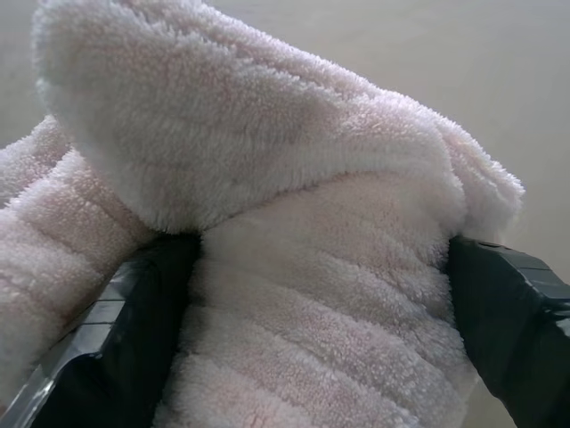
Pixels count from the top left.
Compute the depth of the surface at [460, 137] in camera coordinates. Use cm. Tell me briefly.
Around 8.5 centimetres.
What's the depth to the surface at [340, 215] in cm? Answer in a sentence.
It's roughly 7.8 centimetres from the lens.
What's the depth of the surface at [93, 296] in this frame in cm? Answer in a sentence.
The camera is 7.2 centimetres from the surface at [93, 296].
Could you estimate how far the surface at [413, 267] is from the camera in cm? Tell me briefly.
About 8.0 centimetres from the camera.
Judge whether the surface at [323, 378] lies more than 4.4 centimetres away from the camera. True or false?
true
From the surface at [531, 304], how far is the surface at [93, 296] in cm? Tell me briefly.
Roughly 8.5 centimetres in a straight line.
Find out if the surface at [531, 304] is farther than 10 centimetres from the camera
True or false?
false
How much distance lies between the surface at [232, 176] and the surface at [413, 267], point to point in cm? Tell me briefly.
Approximately 4.6 centimetres.
